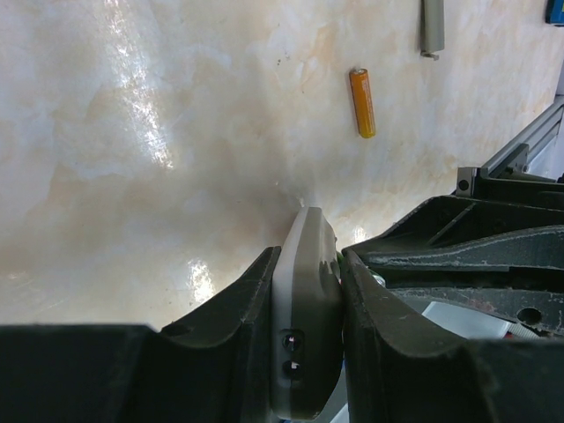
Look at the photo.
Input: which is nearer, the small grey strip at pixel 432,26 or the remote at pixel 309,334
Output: The remote
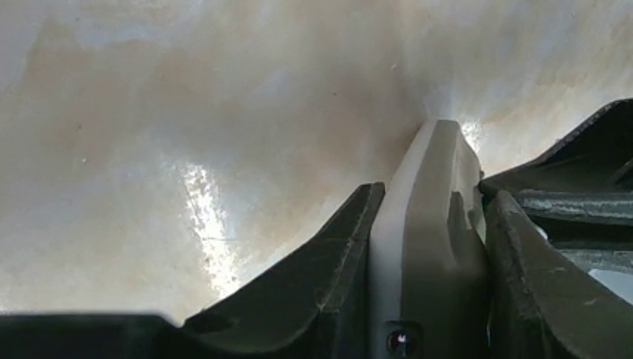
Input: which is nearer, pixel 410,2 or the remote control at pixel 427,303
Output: The remote control at pixel 427,303
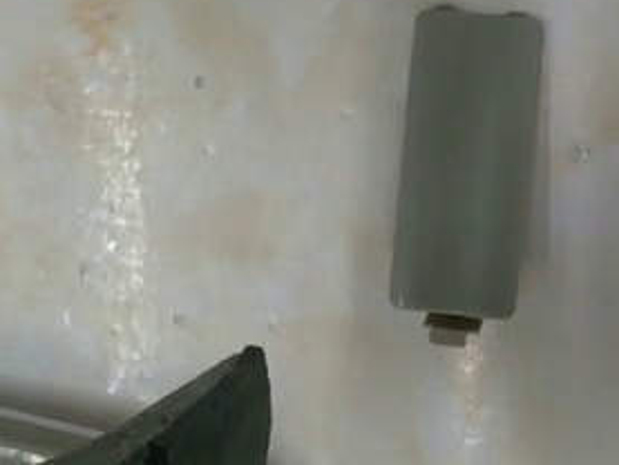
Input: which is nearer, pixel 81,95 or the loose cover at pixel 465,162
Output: The loose cover at pixel 465,162
